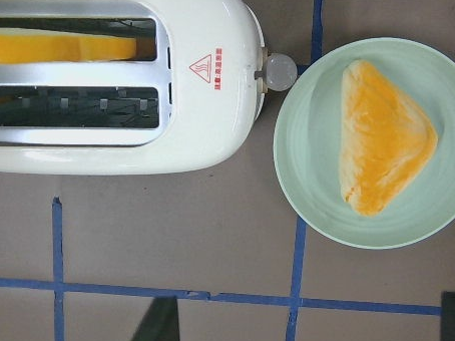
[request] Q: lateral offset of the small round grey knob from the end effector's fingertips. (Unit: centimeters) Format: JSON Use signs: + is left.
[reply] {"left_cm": 0.7}
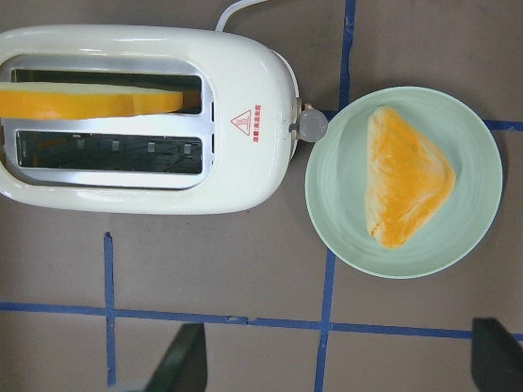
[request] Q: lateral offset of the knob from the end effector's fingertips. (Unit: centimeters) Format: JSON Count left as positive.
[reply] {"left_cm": 0.5}
